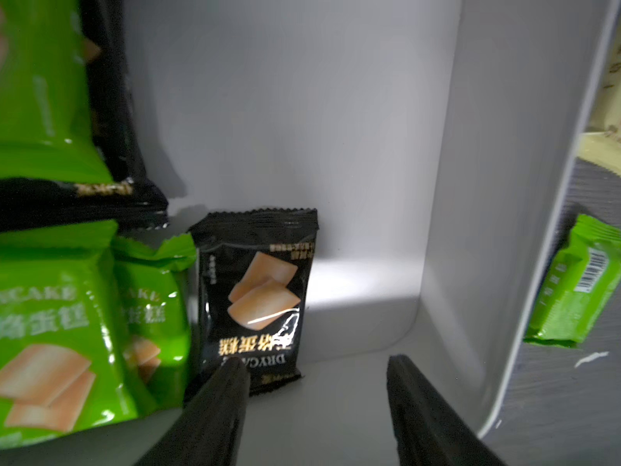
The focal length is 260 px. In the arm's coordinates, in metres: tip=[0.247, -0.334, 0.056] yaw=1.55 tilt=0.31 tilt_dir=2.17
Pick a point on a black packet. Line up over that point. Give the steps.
Black packet: at (256, 299)
Going straight down, the gripper lands at: (297, 338)
Offset right in the image ≈ -0.016 m
Offset up in the image ≈ 0.022 m
Image right, in the arm's axes = (cos(yaw), sin(yaw)) = (cos(1.55), sin(1.55)) = (0.021, 1.000)
Image up, in the arm's axes = (-sin(yaw), cos(yaw)) = (-1.000, 0.021)
Move = offset right · image right + offset up · image up = -0.016 · (0.021, 1.000) + 0.022 · (-1.000, 0.021) = (-0.022, -0.016) m
Goal = tip + move = (0.247, -0.334) + (-0.022, -0.016) = (0.225, -0.350) m
Distance to move = √((-0.022)² + (-0.016)²) = 0.027 m
Lined up already (within 0.02 m)? 0.027 ≥ 0.02, so no
